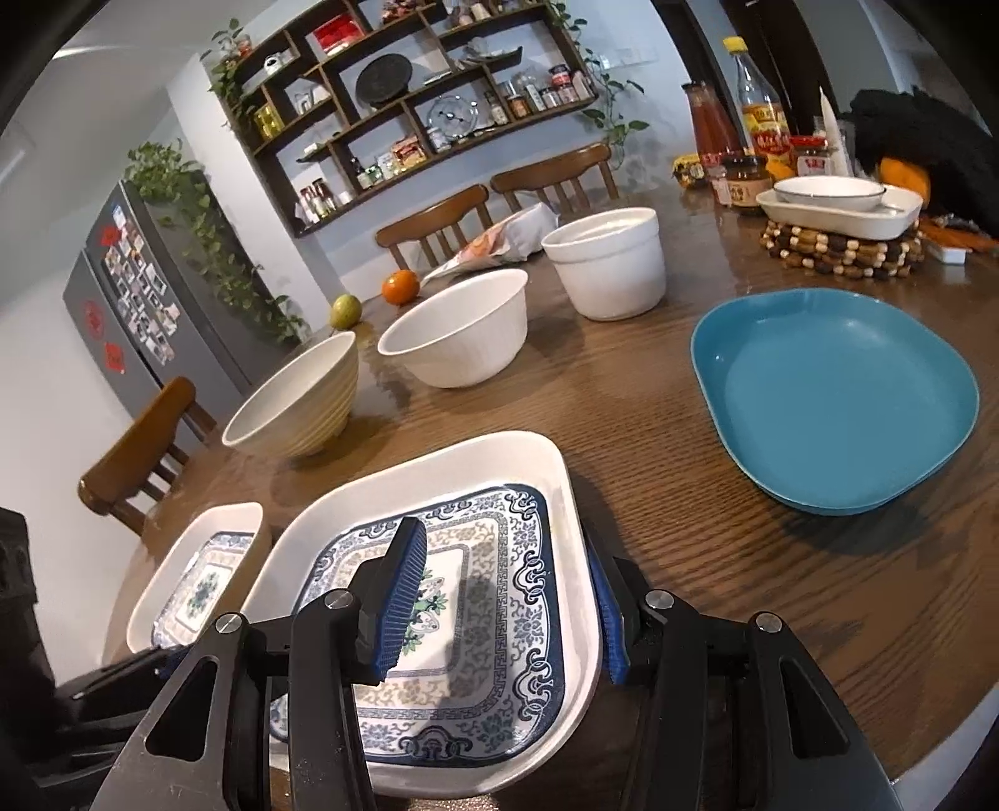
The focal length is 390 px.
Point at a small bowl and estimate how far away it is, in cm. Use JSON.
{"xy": [466, 333], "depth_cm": 21.0}
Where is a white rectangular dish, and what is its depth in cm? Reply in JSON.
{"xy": [491, 685], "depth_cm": 9.3}
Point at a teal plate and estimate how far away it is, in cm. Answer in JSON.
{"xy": [782, 375], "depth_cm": 13.5}
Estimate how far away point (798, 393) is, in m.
0.12
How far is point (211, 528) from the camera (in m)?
0.25
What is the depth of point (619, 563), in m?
0.09
